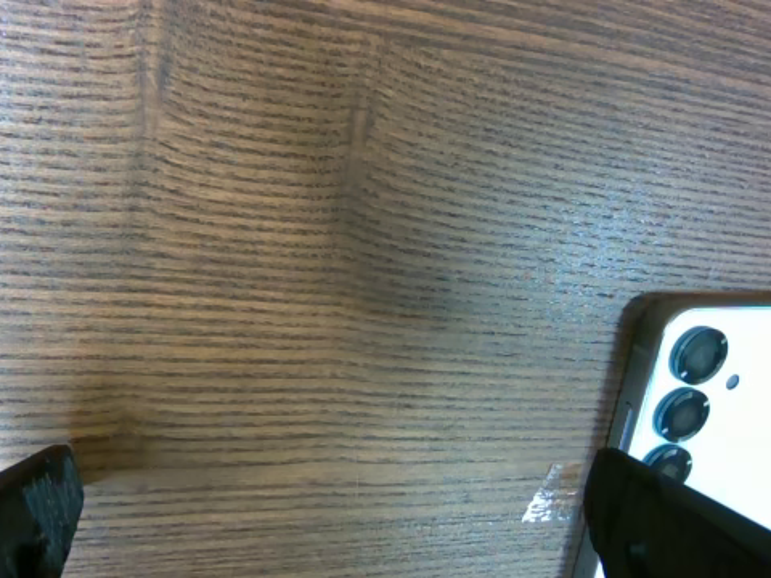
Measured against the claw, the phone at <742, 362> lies right.
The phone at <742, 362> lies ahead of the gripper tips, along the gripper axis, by 1.5in.
